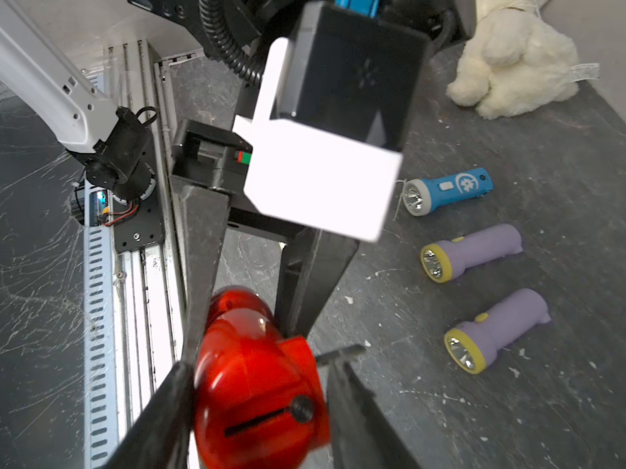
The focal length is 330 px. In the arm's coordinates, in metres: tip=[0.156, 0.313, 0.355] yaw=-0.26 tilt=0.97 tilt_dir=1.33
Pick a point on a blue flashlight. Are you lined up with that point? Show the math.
Blue flashlight: pixel (428, 193)
Spot straight below the gripper: (274, 382)
Offset right in the image ≈ 0.206 m
Offset up in the image ≈ 0.208 m
Image right, in the arm's axes = (cos(yaw), sin(yaw)) = (cos(-0.26), sin(-0.26)) = (0.966, -0.257)
Image up, in the arm's axes = (-sin(yaw), cos(yaw)) = (0.257, 0.966)
Move = offset right · image right + offset up · image up = 0.206 · (0.966, -0.257) + 0.208 · (0.257, 0.966) = (0.252, 0.148) m
Target = tip + move = (0.156, 0.313) + (0.252, 0.148) = (0.408, 0.461) m
Distance to move = √(0.252² + 0.148²) = 0.292 m
Lined up (within 0.02 m)? 0.292 ≥ 0.02, so no
